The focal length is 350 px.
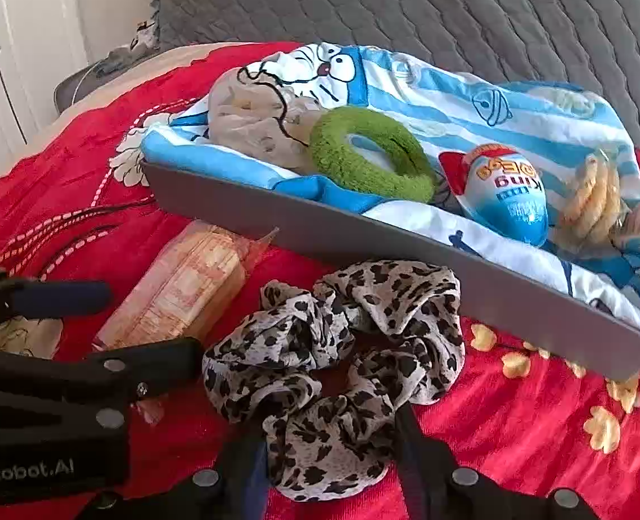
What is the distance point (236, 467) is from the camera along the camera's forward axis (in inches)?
2.95

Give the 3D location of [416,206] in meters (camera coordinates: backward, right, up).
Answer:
(-0.142, 0.040, 0.023)

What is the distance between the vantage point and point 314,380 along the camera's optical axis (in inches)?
4.19

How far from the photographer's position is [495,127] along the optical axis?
0.261 m

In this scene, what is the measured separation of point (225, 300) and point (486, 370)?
11.3cm

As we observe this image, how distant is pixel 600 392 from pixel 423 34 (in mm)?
524

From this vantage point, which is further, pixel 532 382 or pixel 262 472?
pixel 532 382

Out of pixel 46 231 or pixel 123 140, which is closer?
pixel 46 231

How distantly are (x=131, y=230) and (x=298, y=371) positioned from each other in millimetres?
161

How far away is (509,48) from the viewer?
0.386m

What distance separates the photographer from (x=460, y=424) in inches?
4.39

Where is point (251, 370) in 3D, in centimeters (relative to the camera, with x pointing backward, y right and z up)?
(-11.2, -2.4, -3.7)

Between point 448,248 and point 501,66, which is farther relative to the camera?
point 501,66

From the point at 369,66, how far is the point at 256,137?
0.609ft

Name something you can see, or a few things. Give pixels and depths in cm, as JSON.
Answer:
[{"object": "packet", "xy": [182, 289], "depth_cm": 13.6}, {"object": "blue egg toy", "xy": [506, 193], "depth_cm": 14.2}, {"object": "pale sheer scrunchie", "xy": [255, 119], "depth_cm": 17.7}, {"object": "leopard-print scrunchie", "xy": [334, 357], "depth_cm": 12.0}, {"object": "red floral blanket", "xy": [538, 464], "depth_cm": 9.6}, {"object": "grey tray", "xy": [340, 244], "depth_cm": 15.4}]

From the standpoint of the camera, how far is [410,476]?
77 millimetres

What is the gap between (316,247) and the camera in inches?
6.41

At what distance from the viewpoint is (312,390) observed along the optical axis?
0.343 ft
